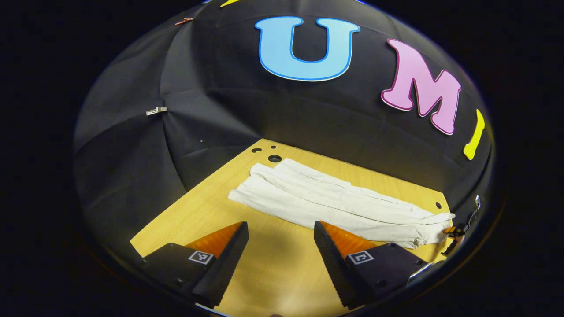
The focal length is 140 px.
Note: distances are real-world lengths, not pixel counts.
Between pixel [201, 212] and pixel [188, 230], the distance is 3 inches.
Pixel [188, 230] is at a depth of 10 inches.
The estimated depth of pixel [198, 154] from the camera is 24 inches.
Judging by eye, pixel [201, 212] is 12 inches from the camera.
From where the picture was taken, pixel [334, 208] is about 14 inches away.
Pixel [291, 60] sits 12 inches from the camera.
